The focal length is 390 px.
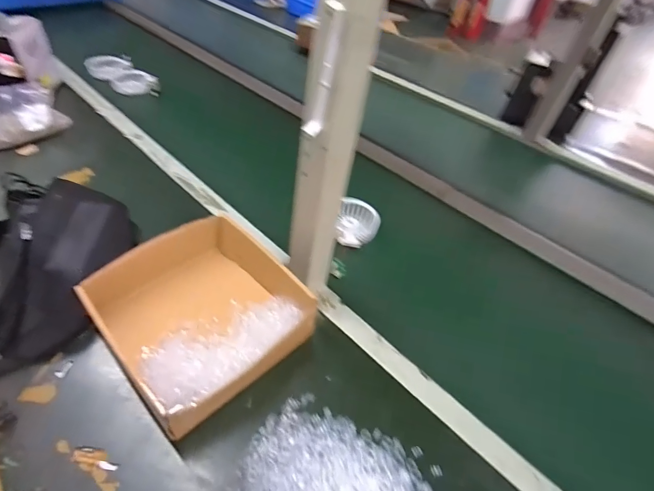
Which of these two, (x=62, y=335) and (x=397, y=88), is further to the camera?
(x=397, y=88)

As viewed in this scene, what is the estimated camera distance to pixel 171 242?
49.9cm

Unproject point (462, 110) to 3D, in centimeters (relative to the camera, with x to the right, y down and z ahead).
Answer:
(38.7, -39.2, 118.6)

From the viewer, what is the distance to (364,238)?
2.157ft

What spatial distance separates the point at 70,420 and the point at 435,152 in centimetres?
118.0

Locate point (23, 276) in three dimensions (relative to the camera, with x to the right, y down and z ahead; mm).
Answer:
(-363, 37, 440)

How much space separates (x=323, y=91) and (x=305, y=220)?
153mm

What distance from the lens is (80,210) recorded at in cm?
51.4

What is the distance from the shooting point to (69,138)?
0.747 metres

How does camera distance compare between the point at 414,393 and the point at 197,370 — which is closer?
the point at 197,370

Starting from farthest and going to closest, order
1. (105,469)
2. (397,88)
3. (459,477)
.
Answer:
(397,88) → (459,477) → (105,469)

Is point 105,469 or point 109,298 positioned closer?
point 105,469

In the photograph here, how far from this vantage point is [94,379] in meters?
0.425

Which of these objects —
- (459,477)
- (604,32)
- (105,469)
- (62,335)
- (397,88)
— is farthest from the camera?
(397,88)

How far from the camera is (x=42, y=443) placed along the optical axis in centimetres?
37.2

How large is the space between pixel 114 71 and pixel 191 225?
28.29 inches

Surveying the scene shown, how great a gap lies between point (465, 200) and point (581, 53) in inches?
16.44

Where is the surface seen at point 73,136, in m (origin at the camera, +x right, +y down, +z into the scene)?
(-0.512, -0.221, 0.752)

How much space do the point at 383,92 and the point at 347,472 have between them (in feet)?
4.090

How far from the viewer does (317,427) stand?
1.360ft

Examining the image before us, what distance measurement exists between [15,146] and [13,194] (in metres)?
0.279

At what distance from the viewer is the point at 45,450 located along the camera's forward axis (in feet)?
1.208

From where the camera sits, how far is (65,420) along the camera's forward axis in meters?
0.391
